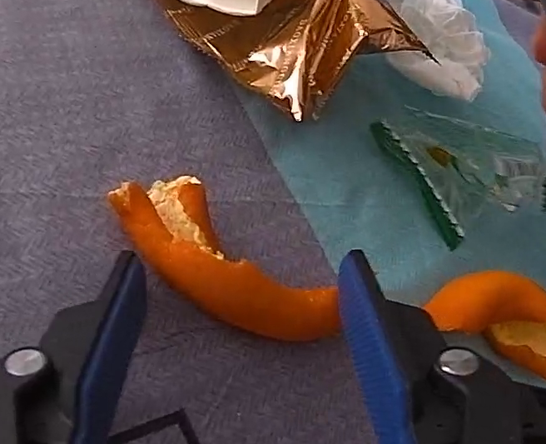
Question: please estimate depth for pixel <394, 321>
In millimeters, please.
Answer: 97 mm.

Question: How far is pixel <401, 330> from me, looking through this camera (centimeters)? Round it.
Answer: 9 cm.

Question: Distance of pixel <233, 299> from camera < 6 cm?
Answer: Nope.

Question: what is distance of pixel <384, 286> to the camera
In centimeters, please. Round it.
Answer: 17 cm.

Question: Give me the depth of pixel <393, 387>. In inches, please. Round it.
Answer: 3 in.

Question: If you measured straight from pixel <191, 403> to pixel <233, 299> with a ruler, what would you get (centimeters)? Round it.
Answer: 3 cm.

